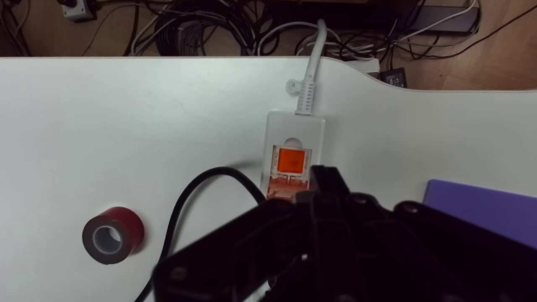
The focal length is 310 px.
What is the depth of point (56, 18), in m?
1.009
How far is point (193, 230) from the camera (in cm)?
31.6
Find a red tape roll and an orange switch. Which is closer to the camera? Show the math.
Red tape roll: pixel (126, 226), depth ≈ 30.1 cm
Orange switch: pixel (291, 161), depth ≈ 25.9 cm
Compare the depths: 25.9 < 30.1
Closer: orange switch
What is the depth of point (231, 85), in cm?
28.8
